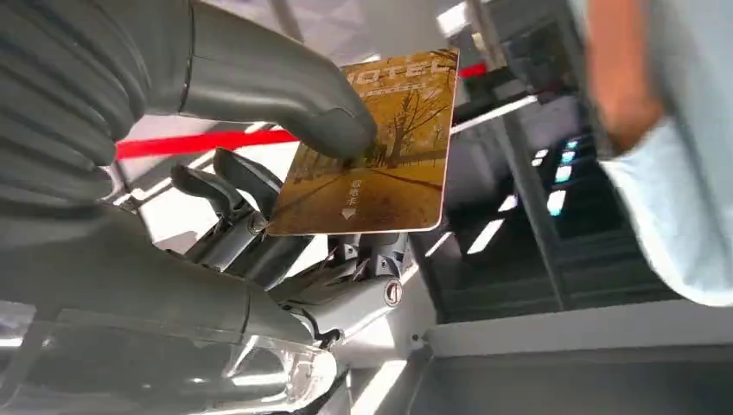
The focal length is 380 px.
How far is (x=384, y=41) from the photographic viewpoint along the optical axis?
1103 mm

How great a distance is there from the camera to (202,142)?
986 millimetres

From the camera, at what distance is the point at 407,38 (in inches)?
42.49

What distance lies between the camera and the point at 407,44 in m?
1.082

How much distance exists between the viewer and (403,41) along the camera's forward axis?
1084 mm

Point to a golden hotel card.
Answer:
(373, 147)
